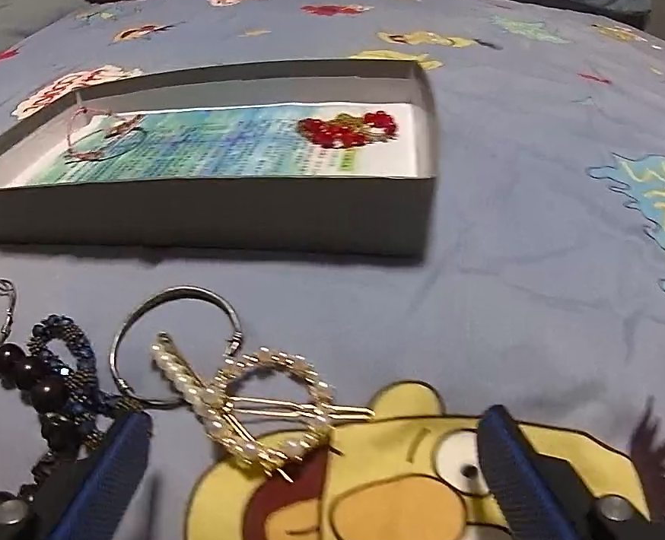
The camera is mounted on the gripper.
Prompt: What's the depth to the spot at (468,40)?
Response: 21.5 inches.

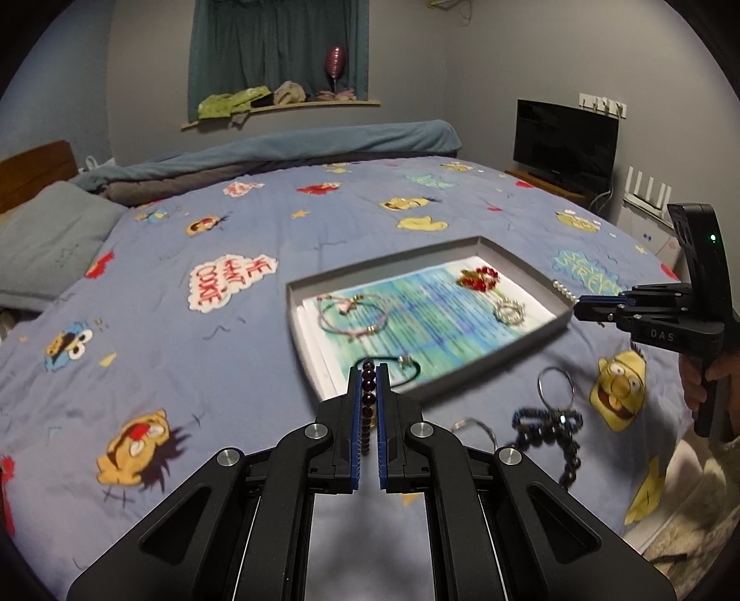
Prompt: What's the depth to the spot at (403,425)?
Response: 3.3 inches.

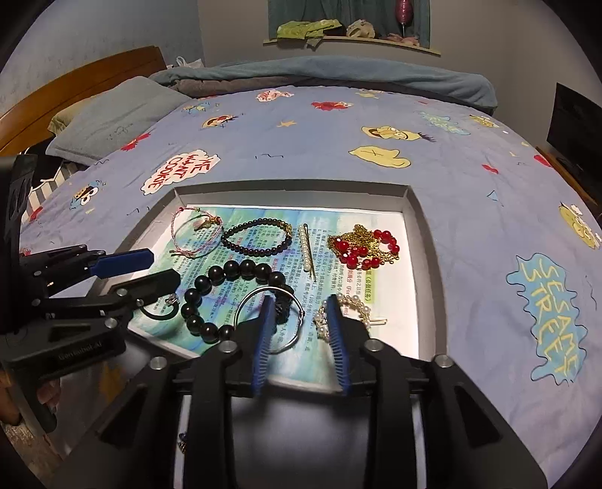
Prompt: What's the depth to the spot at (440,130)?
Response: 17.3 inches.

